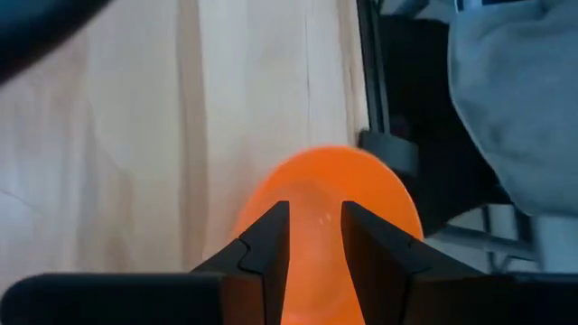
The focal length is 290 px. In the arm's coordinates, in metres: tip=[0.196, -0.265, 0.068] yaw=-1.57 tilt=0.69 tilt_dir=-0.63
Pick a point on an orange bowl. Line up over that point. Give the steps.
Orange bowl: at (331, 175)
Spot straight below the gripper: (252, 219)
Error right in the image ≈ 0.045 m
Error up in the image ≈ 0.027 m
Image right, in the arm's axes = (cos(yaw), sin(yaw)) = (cos(-1.57), sin(-1.57)) = (0.001, -1.000)
Image up, in the arm's axes = (-sin(yaw), cos(yaw)) = (1.000, 0.001)
Move = error right · image right + error up · image up = 0.045 · (0.001, -1.000) + 0.027 · (1.000, 0.001) = (0.027, -0.045) m
Goal = tip + move = (0.196, -0.265) + (0.027, -0.045) = (0.223, -0.310) m
Distance to move = √(0.027² + (-0.045)²) = 0.052 m
Lined up to begin with (within 0.02 m)? 0.052 ≥ 0.02, so no
